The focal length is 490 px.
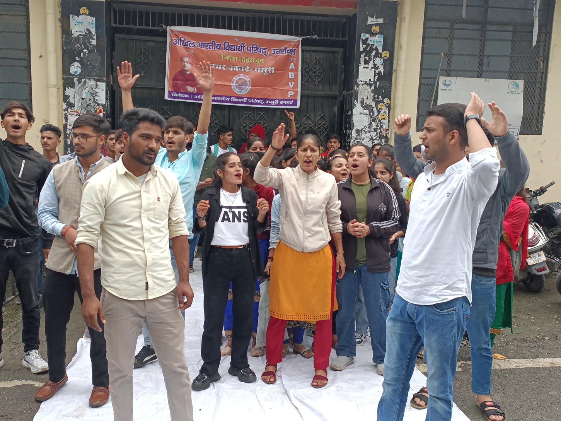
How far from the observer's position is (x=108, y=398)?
350 centimetres

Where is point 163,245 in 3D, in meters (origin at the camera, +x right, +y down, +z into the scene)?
(-0.69, 0.20, 2.86)

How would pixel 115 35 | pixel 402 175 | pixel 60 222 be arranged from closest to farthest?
1. pixel 60 222
2. pixel 402 175
3. pixel 115 35

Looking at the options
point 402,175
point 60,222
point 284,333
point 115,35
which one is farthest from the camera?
point 115,35

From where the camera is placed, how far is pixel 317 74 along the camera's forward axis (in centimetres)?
885

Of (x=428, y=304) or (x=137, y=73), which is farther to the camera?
(x=137, y=73)

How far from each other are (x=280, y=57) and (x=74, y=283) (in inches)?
233

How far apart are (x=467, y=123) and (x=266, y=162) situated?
5.23 feet

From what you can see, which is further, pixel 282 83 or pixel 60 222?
pixel 282 83

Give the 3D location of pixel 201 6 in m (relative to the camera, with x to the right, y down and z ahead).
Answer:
(-1.33, -3.41, 8.21)

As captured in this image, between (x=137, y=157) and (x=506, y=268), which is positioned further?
(x=506, y=268)

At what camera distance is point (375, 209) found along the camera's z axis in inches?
165

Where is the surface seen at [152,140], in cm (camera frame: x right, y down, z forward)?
(-73, -40, 278)

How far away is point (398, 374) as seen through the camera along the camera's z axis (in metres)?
2.79

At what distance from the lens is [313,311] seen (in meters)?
3.99

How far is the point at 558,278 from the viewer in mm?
6415

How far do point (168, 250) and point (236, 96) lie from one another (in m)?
5.77

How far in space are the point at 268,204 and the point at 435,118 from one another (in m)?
1.88

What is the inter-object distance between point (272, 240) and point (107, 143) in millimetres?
2918

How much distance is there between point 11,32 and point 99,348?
6.39 meters

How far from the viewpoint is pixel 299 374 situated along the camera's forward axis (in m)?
4.11

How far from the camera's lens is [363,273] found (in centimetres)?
424

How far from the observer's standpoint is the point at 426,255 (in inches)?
104
